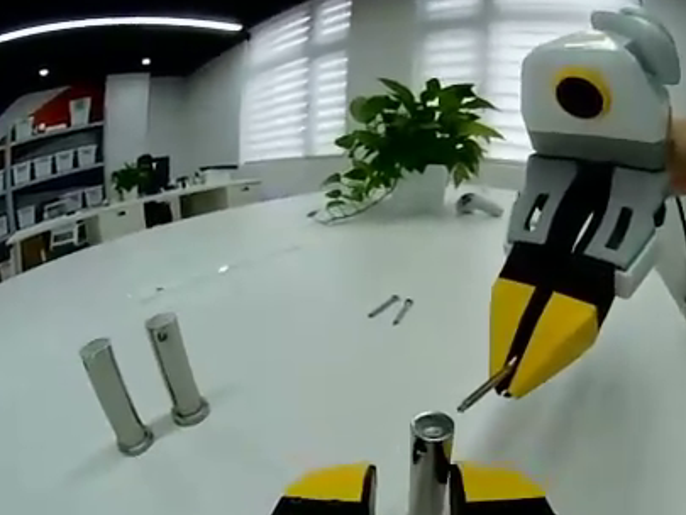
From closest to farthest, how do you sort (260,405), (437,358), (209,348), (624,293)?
(624,293), (260,405), (437,358), (209,348)

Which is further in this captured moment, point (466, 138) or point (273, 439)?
point (466, 138)

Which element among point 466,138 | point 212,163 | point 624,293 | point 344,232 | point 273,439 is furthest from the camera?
point 212,163

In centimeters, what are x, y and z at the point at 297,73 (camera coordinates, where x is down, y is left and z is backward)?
(-195.3, 55.2, -345.7)

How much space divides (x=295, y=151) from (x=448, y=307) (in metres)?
3.549

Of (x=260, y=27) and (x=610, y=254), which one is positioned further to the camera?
(x=260, y=27)

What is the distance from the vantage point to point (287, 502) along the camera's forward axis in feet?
0.246

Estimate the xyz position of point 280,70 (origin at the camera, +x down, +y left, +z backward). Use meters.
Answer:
(-2.099, 0.773, -3.613)

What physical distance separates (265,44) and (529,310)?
456.9cm

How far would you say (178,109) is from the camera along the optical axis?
195.16 inches

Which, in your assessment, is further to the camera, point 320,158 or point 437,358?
point 320,158

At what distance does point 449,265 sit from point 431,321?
18.2cm

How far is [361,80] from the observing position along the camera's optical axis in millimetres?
2907

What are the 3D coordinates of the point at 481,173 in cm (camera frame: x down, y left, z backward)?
(-62.3, -96.3, -238.5)

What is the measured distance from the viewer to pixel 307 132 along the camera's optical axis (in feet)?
11.443

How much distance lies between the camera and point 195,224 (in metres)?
0.901

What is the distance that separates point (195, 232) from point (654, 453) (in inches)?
34.07

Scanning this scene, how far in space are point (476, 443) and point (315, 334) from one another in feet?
0.542

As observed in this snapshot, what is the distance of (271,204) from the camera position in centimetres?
118.5

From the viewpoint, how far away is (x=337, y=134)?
10.634 feet

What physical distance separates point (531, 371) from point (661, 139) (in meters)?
0.123

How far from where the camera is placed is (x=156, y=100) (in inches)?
181.42

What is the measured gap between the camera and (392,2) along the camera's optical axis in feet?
8.392
